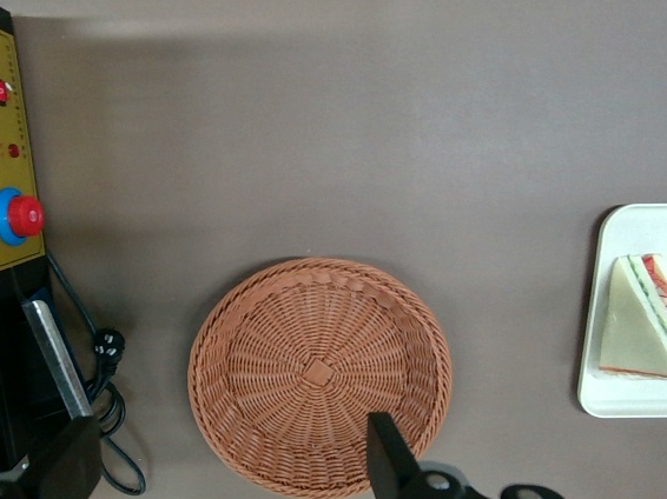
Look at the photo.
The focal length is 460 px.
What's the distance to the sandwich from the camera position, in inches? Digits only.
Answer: 20.7
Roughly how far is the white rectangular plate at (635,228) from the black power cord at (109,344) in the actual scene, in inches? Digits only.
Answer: 24.6
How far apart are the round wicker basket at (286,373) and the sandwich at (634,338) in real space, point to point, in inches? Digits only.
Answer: 16.0
